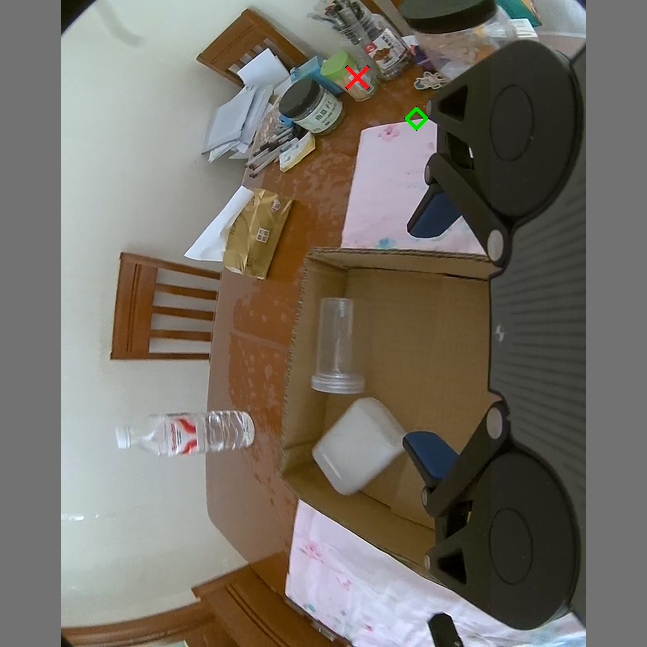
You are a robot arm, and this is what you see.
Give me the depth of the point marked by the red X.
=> 30.2 cm
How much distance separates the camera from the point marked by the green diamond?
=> 29.2 cm
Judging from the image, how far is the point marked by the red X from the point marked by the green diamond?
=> 11.2 cm
